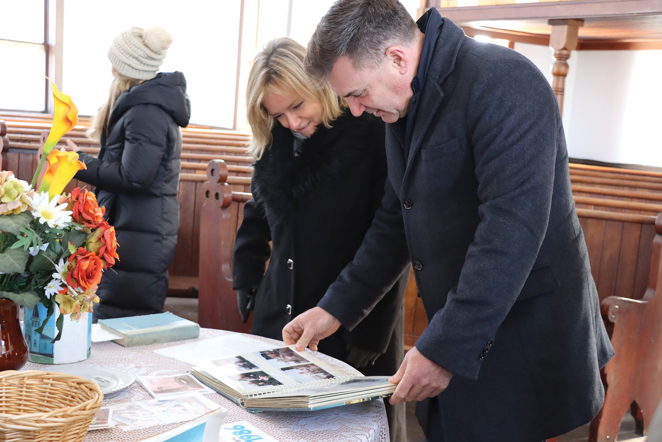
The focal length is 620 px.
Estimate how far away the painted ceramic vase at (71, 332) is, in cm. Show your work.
Opposite edges: (23, 332), (91, 331)
Actual span: about 14.4 cm
Apparent span = sqrt((91 - 23)^2 + (332 - 331)^2) = 68 px
Depth = focal length * actual span / apparent span = 620 * 14.4 / 68 = 131.3 cm
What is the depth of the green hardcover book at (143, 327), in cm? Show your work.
Opposite edges: (111, 333), (197, 323)
Actual span: about 21.4 cm
Apparent span = sqrt((197 - 111)^2 + (333 - 323)^2) = 87 px
Depth = focal length * actual span / apparent span = 620 * 21.4 / 87 = 152.5 cm
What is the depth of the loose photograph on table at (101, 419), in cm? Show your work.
Opposite edges: (89, 425), (114, 425)
Actual span: about 4.3 cm
Apparent span = 114 - 89 = 25 px
Depth = focal length * actual span / apparent span = 620 * 4.3 / 25 = 106.6 cm
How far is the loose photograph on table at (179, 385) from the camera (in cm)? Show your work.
Opposite edges: (136, 376), (214, 392)
Actual span: about 15.8 cm
Apparent span = sqrt((214 - 136)^2 + (392 - 376)^2) = 80 px
Depth = focal length * actual span / apparent span = 620 * 15.8 / 80 = 122.5 cm
